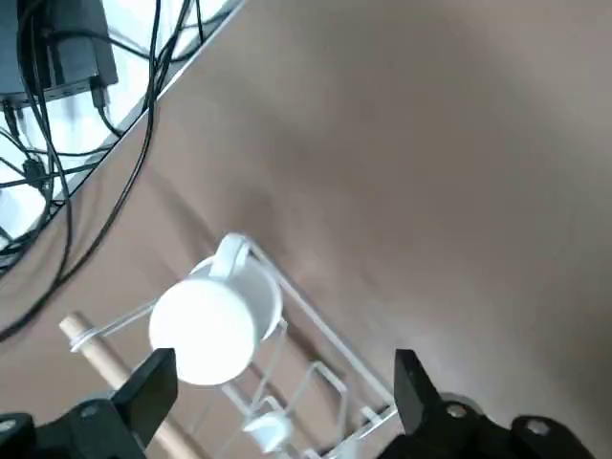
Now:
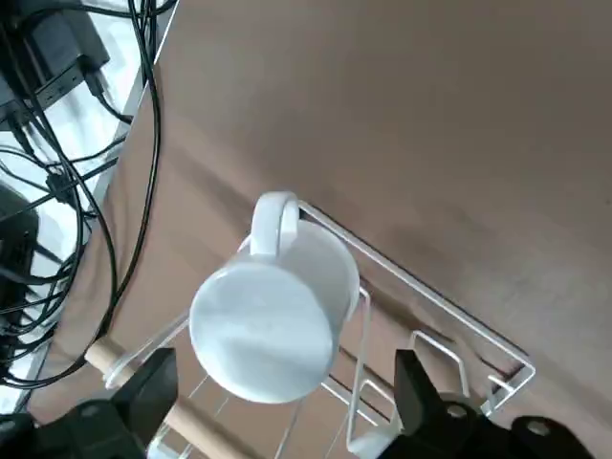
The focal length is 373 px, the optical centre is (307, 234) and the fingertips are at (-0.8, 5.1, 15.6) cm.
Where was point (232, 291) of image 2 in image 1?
[193, 299]
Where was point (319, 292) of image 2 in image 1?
[251, 312]
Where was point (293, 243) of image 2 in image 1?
[241, 272]
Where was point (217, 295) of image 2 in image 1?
[181, 299]
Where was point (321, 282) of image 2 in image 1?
[254, 306]
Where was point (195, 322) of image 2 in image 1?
[156, 316]
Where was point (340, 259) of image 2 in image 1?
[270, 292]
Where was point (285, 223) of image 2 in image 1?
[239, 257]
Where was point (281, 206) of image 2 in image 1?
[240, 244]
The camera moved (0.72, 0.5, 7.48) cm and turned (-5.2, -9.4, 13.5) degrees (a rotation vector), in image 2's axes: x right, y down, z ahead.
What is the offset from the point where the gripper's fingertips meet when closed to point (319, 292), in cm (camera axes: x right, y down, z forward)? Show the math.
Same point in image 1: (251, 312)
Lens distortion: small
Without the rotation = (251, 312) rotated by (5.2, 9.4, -13.5) degrees = (328, 281)
Shift in y = 281 − 292 = -11 px
Pixels from centre = 281 − 234 = 47 px
Depth = (focal length × move down − pixels from centre × move ahead) / shift = (373 × 0.5 − 47 × 7.48) / (-11) = (186.5 − 351.56) / (-11) = -165.06 / (-11) = 15.0 cm
Right of the camera = (x − centre x) × depth / focal length = (319 − 307) × 15.0 / 373 = 0.5 cm
Down from the camera = (y − centre y) × depth / focal length = (292 − 234) × 15.0 / 373 = 2.3 cm
Offset = (right, down, depth) − fingertips = (0.5, 2.3, 15.0) − (-0.8, 5.1, 15.6) = (1.3, -2.8, -0.6) cm
Would the fingertips close on that exact spot? no
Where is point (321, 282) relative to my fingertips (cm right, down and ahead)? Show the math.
Same point in image 1: (254, 306)
Lens distortion: small
Without the rotation = (254, 306) rotated by (5.2, 9.4, -13.5) degrees = (329, 274)
Shift in x = 329 − 321 = 8 px, too small to triangulate
Depth by eye ≈ 16.0 cm
Right of the camera = (x − centre x) × depth / focal length = (321 − 307) × 16.0 / 373 = 0.6 cm
Down from the camera = (y − centre y) × depth / focal length = (282 − 234) × 16.0 / 373 = 2.1 cm
Offset = (right, down, depth) − fingertips = (0.6, 2.1, 16.0) − (-0.8, 5.1, 15.6) = (1.4, -3.0, 0.4) cm
Would the fingertips close on that exact spot? no
